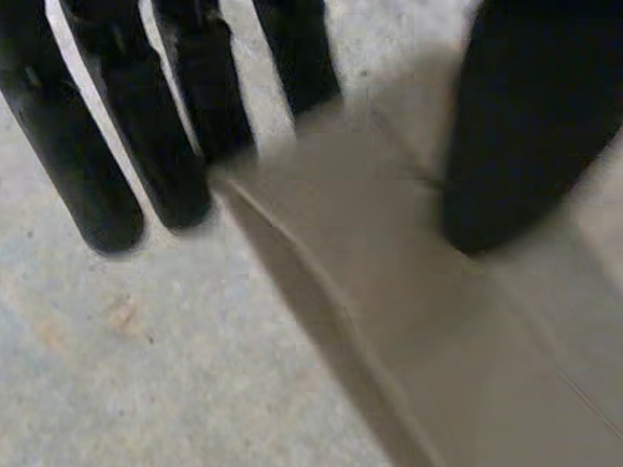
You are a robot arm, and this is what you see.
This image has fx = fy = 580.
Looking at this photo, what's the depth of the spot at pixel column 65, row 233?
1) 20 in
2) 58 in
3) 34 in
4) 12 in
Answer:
1
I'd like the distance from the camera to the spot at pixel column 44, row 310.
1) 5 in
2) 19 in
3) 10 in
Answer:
2
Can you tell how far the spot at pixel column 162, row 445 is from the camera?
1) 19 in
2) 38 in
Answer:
1
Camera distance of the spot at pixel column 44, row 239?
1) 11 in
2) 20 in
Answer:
2
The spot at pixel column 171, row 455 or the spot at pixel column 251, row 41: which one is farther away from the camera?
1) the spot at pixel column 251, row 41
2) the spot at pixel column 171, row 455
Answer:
1
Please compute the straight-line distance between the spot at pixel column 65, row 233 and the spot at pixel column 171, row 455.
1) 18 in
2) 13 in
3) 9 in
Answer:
3
